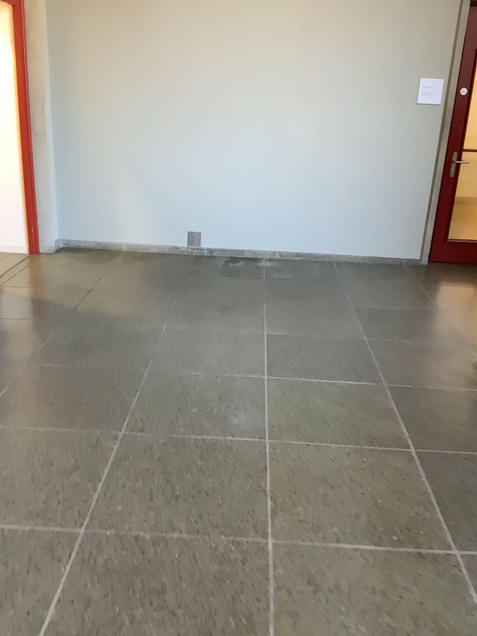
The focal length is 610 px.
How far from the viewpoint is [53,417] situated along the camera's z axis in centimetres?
299

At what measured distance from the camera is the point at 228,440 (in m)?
2.87

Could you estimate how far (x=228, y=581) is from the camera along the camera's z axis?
2066 millimetres

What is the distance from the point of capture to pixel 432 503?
2502mm

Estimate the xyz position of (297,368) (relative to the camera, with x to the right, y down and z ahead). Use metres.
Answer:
(0.35, 0.30, 3.65)

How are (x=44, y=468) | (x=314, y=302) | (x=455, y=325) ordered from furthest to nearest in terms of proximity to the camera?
(x=314, y=302), (x=455, y=325), (x=44, y=468)

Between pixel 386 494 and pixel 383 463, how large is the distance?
0.76 feet

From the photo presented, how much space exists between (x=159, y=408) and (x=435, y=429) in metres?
1.39

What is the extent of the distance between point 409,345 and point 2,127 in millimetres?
3418

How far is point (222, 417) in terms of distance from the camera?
10.1 feet

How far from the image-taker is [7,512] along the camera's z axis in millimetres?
2317

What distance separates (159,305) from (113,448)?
1.90 m

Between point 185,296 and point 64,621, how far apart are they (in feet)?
10.00

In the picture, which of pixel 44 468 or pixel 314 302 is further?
pixel 314 302

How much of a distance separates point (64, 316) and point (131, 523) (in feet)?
7.23

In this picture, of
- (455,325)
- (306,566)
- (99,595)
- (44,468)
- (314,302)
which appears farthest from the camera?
(314,302)

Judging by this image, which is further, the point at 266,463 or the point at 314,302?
the point at 314,302

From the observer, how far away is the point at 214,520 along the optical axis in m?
2.34

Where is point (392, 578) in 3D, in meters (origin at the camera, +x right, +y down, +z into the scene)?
(0.53, 0.89, 2.11)

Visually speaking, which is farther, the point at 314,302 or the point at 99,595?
the point at 314,302

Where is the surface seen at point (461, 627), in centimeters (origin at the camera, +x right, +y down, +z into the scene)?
(70, 97, 193)

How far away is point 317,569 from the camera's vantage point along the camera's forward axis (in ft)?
7.00

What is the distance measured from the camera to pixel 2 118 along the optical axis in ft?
15.2
